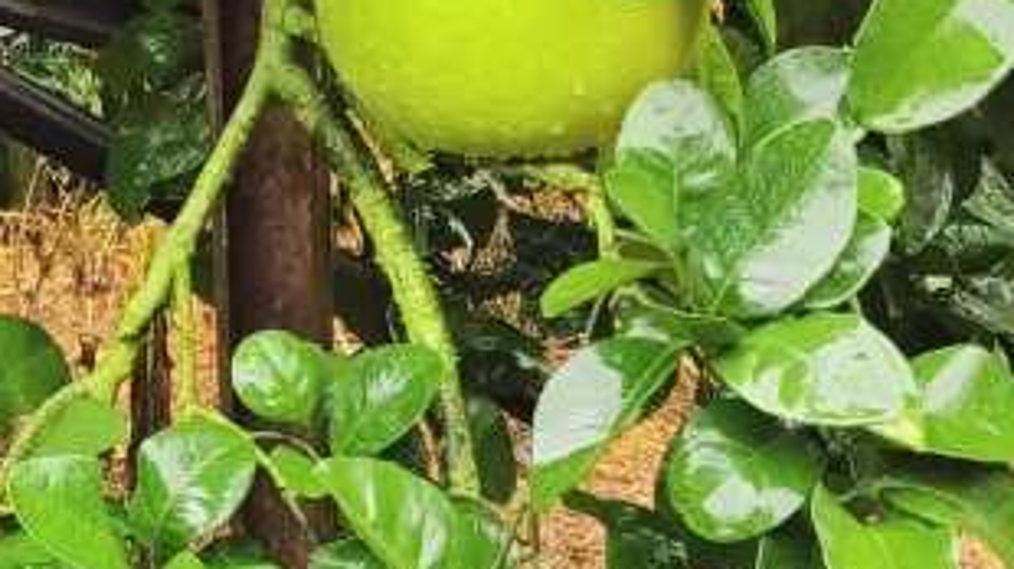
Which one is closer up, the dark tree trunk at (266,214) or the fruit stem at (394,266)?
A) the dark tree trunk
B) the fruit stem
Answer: B)
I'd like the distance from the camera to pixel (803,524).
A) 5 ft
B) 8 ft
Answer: A)
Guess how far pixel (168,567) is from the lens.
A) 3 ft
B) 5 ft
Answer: B)
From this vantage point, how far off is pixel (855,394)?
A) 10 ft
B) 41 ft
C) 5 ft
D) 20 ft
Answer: C)
